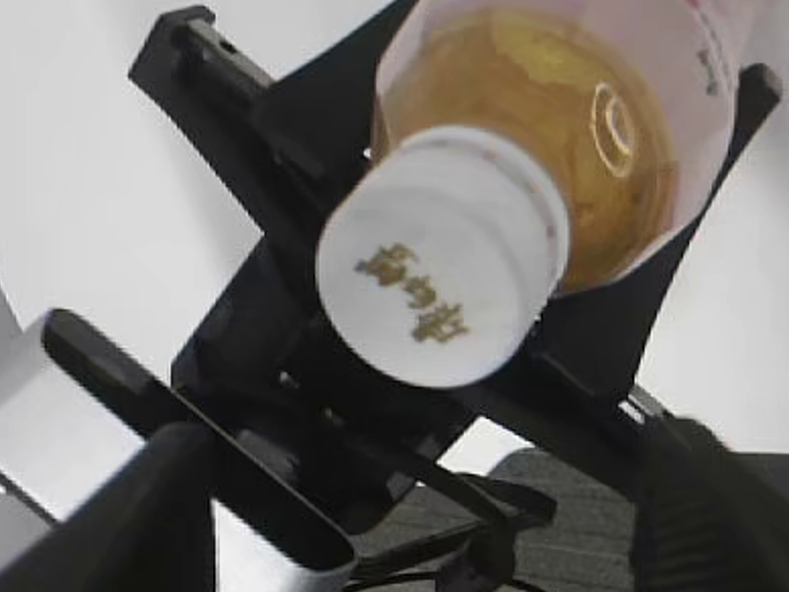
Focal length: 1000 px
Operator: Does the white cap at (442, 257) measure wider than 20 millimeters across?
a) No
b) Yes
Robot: b)
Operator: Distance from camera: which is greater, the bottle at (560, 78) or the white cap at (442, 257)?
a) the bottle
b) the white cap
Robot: a)
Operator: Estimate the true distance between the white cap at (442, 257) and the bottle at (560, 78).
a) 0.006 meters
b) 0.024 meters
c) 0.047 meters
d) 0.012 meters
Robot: c)
